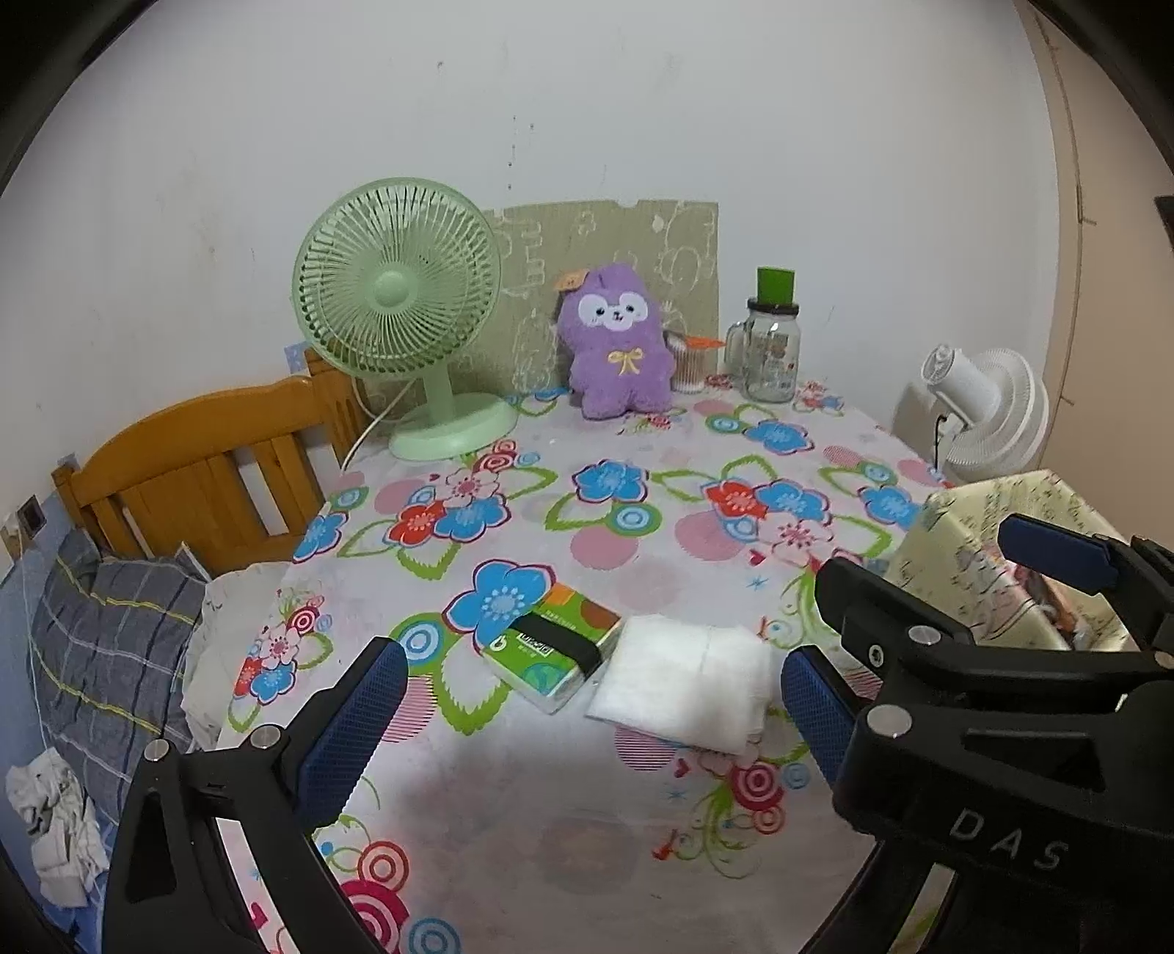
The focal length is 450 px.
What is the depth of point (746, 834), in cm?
17.1
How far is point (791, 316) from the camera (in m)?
0.514
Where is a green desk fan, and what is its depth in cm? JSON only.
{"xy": [400, 312], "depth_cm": 37.1}
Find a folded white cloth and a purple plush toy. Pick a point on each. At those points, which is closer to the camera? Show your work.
Folded white cloth: at (686, 686), depth: about 22.5 cm
Purple plush toy: at (618, 340), depth: about 53.2 cm
Comparison: 22.5 < 53.2
Closer: folded white cloth
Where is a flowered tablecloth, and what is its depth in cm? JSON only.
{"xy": [558, 822], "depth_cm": 18.7}
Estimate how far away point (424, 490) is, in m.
0.455
